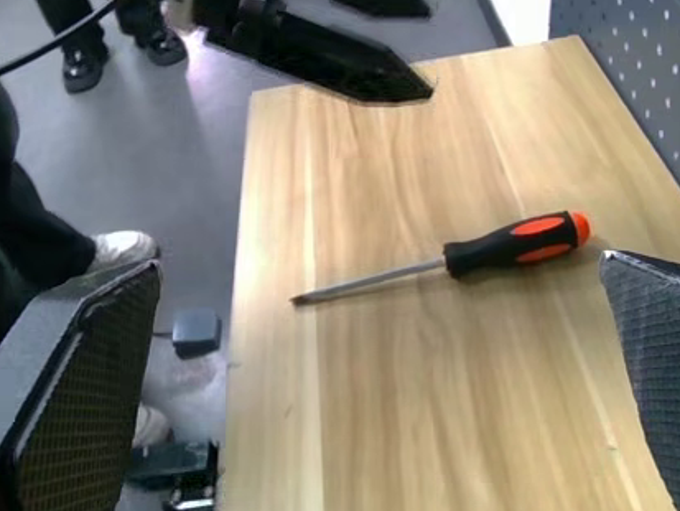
Question: Say the depth of the point at (582, 15). In cm, please. Roughly is fine.
Answer: 59 cm.

Question: How far away from the viewer does the point at (270, 142) sit, in cm? Roughly is fine.
Answer: 54 cm.

Question: Seen from the camera, which is farther off, the point at (499, 414) or the point at (603, 248)?
Answer: The point at (603, 248).

Question: The point at (661, 234) and the point at (600, 106): which of them is farther from the lens?
Answer: The point at (600, 106).

Question: Please report the distance between the lens and the point at (354, 173). In cm, please. Roughly is fine.
Answer: 49 cm.

